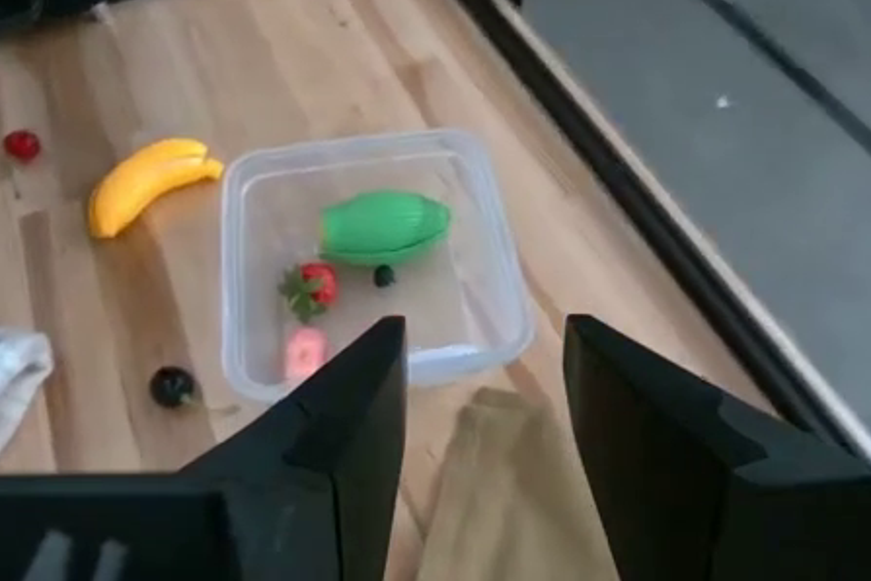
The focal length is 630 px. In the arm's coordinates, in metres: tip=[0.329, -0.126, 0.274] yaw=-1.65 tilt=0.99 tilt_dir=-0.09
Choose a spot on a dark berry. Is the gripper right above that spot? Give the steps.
Dark berry: pixel (172, 387)
Where the gripper would land: (439, 577)
Error right in the picture ≈ -0.160 m
Error up in the picture ≈ 0.097 m
Picture right, in the arm's axes = (cos(yaw), sin(yaw)) = (cos(-1.65), sin(-1.65)) = (-0.079, -0.997)
Picture up, in the arm's axes = (-sin(yaw), cos(yaw)) = (0.997, -0.079)
Move = error right × picture right + error up × picture up = -0.160 × (-0.079, -0.997) + 0.097 × (0.997, -0.079) = (0.109, 0.152) m
Goal = tip + move = (0.329, -0.126) + (0.109, 0.152) = (0.438, 0.026) m
Distance to move = √(0.109² + 0.152²) = 0.187 m
Lined up (within 0.02 m)? 0.187 ≥ 0.02, so no
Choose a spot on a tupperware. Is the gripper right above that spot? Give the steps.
Tupperware: pixel (478, 303)
Where the gripper would land: (439, 577)
Error right in the picture ≈ 0.026 m
Error up in the picture ≈ 0.166 m
Picture right, in the arm's axes = (cos(yaw), sin(yaw)) = (cos(-1.65), sin(-1.65)) = (-0.079, -0.997)
Picture up, in the arm's axes = (-sin(yaw), cos(yaw)) = (0.997, -0.079)
Move = error right × picture right + error up × picture up = 0.026 × (-0.079, -0.997) + 0.166 × (0.997, -0.079) = (0.163, -0.039) m
Goal = tip + move = (0.329, -0.126) + (0.163, -0.039) = (0.492, -0.165) m
Distance to move = √(0.163² + (-0.039)²) = 0.168 m
Lined up (within 0.02 m)? 0.168 ≥ 0.02, so no
